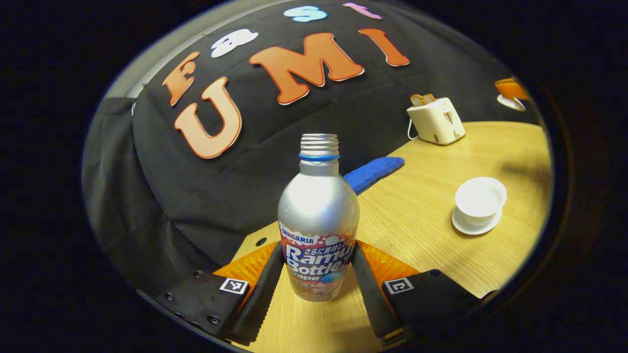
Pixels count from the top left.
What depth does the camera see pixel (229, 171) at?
Roughly 48.0 cm.
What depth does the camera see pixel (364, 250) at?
Roughly 11.5 cm.
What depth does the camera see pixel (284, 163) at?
Roughly 50.5 cm.
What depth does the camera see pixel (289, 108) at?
Roughly 43.4 cm.
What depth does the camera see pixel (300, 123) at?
Roughly 46.0 cm.
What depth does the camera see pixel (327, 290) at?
Roughly 11.5 cm.
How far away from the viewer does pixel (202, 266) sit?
Roughly 46.4 cm.
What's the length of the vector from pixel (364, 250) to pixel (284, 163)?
Roughly 43.3 cm.
